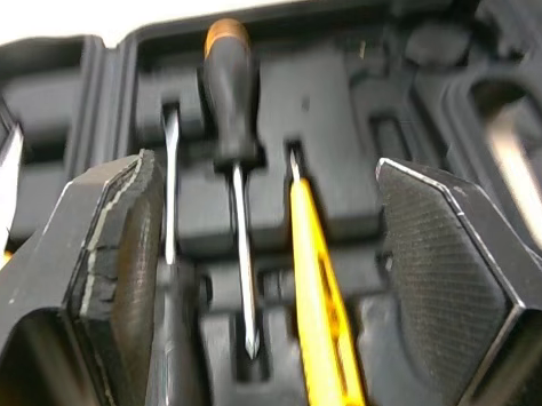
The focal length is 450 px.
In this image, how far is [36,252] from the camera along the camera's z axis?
0.061 metres

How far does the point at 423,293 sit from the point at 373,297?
2.76 inches

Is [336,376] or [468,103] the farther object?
[468,103]

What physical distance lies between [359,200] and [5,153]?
15.2cm

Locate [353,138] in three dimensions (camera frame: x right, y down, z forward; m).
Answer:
(0.034, -0.027, 0.186)

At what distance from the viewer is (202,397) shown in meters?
0.138

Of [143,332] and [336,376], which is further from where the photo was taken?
[336,376]

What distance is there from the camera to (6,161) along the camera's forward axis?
0.189m

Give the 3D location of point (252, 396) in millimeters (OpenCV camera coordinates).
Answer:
(-6, 58, 137)

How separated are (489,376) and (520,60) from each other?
181 millimetres

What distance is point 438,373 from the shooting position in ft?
0.258

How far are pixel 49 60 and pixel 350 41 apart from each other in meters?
0.156

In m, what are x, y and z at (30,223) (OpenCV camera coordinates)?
(-0.093, 0.008, 0.170)

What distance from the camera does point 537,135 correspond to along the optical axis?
7.75 inches

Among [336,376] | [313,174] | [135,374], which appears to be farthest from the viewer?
[313,174]

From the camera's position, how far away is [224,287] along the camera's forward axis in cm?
16.5

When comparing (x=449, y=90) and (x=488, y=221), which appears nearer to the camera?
(x=488, y=221)

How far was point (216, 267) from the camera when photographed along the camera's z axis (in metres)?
0.170

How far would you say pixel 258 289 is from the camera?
0.166m

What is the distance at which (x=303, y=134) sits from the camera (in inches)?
7.42

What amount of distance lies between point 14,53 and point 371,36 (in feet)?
0.600

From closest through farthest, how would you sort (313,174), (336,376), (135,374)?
(135,374) → (336,376) → (313,174)

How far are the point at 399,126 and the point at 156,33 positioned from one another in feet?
0.422
